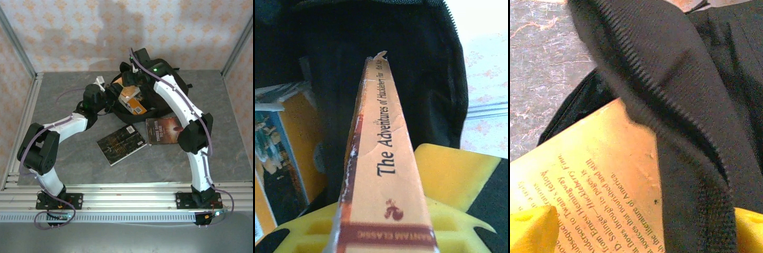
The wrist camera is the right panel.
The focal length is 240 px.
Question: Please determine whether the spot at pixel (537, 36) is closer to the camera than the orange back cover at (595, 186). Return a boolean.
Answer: False

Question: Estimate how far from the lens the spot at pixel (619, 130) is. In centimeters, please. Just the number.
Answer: 11.1

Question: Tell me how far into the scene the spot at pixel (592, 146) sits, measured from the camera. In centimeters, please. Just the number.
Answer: 10.6

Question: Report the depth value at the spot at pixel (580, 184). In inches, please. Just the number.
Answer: 4.0

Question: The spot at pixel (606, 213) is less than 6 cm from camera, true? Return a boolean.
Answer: False

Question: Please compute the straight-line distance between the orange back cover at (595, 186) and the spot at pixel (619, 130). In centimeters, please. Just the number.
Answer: 2.7

